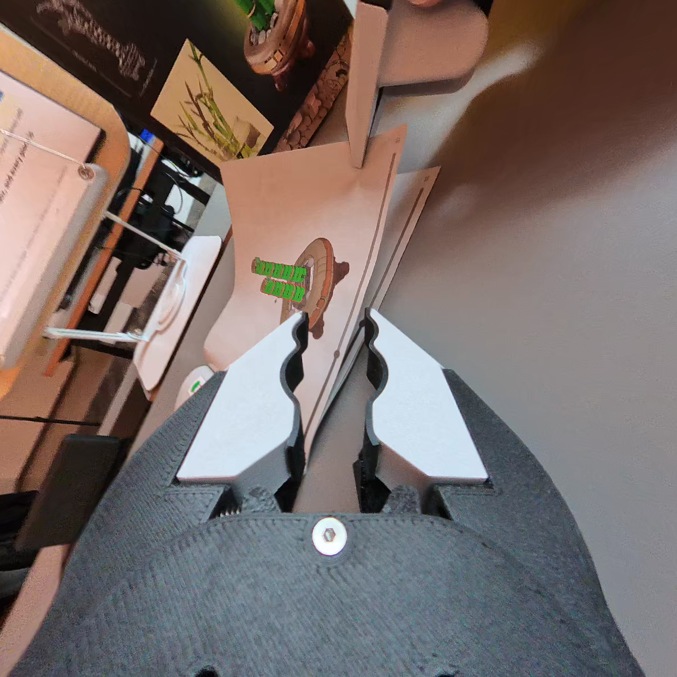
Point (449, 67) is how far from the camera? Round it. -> 0.13 m.
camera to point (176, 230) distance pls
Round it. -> 2.79 m.
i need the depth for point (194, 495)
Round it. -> 0.06 m.
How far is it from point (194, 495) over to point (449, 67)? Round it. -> 0.20 m.
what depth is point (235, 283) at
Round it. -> 0.29 m.
